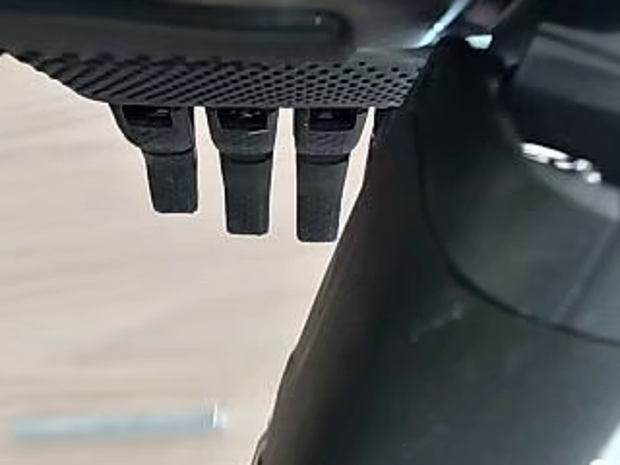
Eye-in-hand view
> What's the distance from my viewpoint to pixel 469,355? Answer in mm.
66 millimeters.
> How big is the depth gap between pixel 314,314 and pixel 539,138? Answer in mm.
25 millimeters.
> What's the z-distance of pixel 132,427 from the camera? Answer in mm.
564 millimeters.
